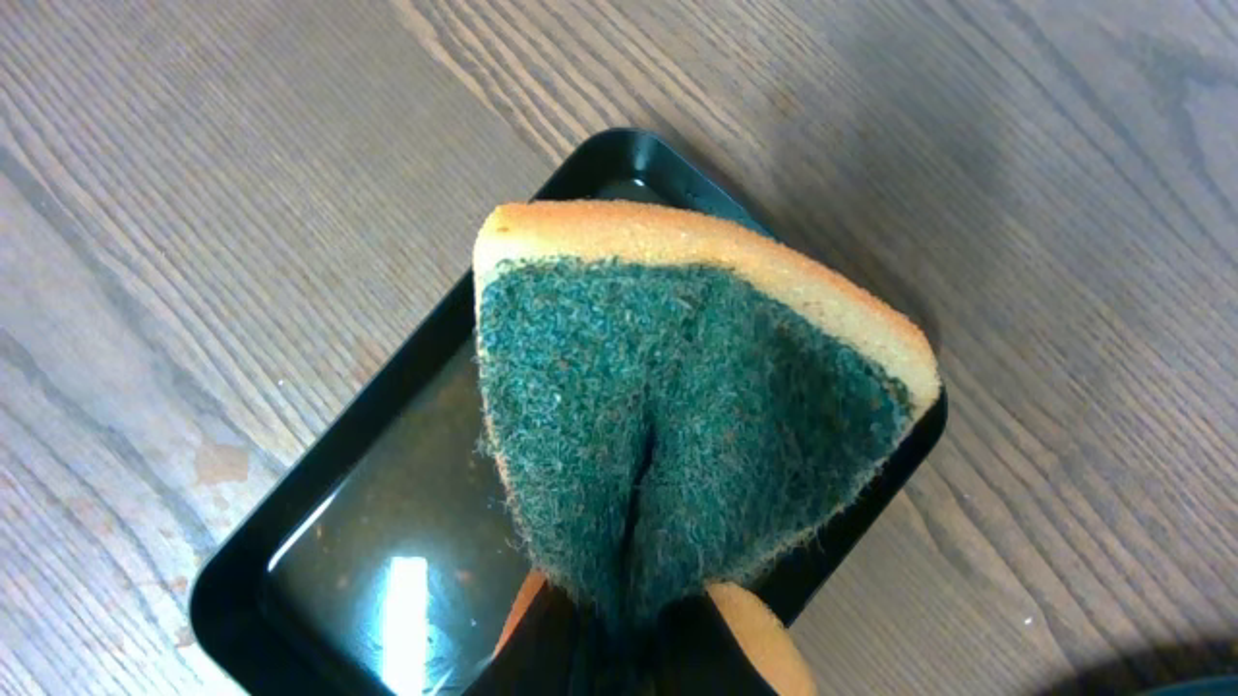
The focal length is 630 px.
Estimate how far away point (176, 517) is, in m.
0.288
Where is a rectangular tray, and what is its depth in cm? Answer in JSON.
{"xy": [354, 588], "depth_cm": 28.1}
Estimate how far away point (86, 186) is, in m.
0.306
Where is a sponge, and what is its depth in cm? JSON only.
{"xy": [710, 385], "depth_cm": 7.0}
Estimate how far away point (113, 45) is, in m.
0.314
